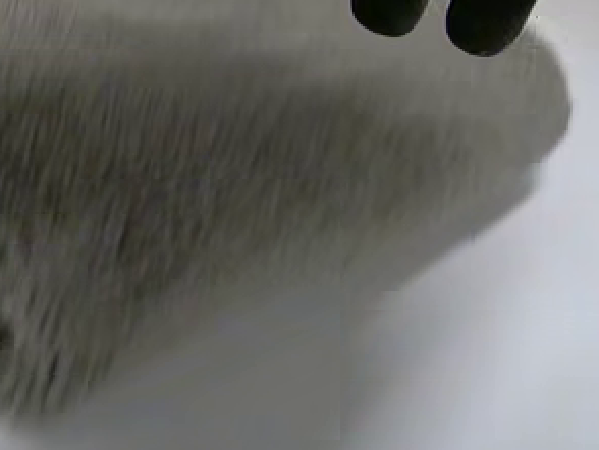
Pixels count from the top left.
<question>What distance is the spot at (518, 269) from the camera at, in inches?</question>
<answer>Depth: 13.6 in.</answer>
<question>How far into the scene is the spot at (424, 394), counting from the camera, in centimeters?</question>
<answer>28.7 cm.</answer>
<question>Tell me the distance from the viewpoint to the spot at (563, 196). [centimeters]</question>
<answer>Close to 39.1 cm.</answer>
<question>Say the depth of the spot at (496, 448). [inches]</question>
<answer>That's 11.2 in.</answer>
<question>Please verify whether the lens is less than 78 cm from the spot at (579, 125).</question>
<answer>yes</answer>
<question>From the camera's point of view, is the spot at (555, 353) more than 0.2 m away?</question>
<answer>yes</answer>
